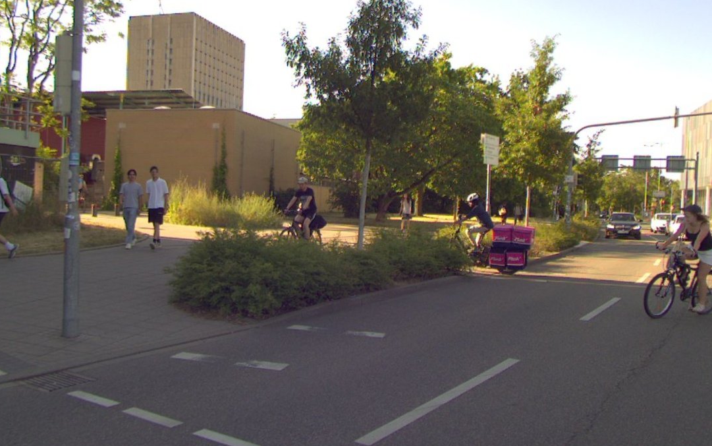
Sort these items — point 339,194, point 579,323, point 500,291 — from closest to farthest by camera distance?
1. point 579,323
2. point 500,291
3. point 339,194

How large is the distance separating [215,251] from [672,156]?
74224 millimetres

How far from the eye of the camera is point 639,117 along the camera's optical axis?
2973 centimetres

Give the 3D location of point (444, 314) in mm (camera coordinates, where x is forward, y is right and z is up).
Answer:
(9112, 1205, -1203)

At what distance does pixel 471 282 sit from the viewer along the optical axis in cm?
1318

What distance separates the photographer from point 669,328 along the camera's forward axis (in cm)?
861

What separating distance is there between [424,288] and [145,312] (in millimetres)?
5441

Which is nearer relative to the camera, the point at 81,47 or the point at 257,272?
the point at 81,47

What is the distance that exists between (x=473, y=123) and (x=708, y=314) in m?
21.3

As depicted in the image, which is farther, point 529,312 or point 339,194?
point 339,194

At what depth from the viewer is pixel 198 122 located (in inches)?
1414

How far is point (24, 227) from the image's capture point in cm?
1556

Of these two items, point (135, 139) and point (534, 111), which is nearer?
point (534, 111)

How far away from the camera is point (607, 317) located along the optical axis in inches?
367

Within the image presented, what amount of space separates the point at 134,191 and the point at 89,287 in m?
5.86

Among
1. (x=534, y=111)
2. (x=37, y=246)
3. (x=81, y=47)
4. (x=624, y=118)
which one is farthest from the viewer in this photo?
(x=624, y=118)

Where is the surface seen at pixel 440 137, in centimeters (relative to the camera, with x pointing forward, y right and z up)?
(3055, 386, 380)

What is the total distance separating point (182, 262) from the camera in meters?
9.22

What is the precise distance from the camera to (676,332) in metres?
8.33

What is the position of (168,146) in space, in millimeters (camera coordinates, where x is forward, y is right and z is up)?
(36418, -10647, 4167)

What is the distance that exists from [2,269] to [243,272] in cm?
469

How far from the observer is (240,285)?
8402mm

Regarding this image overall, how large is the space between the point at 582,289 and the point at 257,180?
28.4 metres
